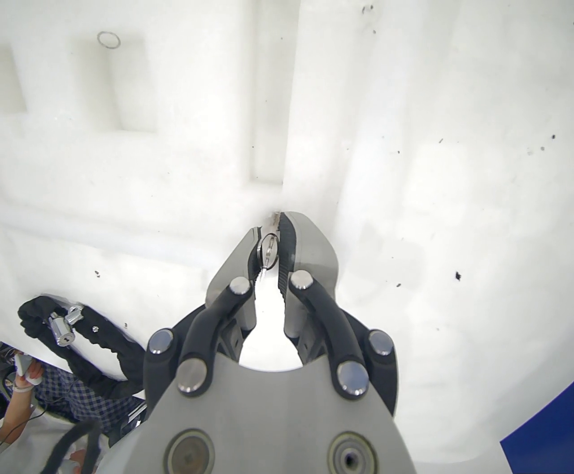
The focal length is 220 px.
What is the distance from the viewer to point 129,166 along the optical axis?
6.17 inches

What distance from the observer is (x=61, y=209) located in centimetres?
19.3

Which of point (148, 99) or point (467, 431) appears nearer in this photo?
point (148, 99)

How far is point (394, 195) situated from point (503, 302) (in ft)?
0.44

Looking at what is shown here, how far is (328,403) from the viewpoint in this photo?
54 mm

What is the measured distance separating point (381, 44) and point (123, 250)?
254 millimetres

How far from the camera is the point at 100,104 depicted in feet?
0.45

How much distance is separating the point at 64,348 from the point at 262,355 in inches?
13.17

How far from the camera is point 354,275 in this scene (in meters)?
0.17

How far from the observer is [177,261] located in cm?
19.9

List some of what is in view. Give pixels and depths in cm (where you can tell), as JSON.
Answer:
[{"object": "small ring", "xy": [108, 39]}, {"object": "cylinder", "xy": [62, 331], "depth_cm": 23.8}, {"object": "small silver key", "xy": [269, 252], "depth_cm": 11.9}, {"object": "white foam tray", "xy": [189, 134], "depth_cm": 13.7}]

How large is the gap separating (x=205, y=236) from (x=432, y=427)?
0.37 metres

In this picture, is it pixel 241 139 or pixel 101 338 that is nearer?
pixel 241 139

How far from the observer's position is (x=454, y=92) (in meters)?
0.11

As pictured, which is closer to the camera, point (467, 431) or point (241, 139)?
point (241, 139)

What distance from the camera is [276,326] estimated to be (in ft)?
0.71

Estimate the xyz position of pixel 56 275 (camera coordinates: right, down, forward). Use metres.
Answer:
(-0.275, 0.058, 0.251)

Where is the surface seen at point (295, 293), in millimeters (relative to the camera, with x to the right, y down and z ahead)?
(6, 26, 84)
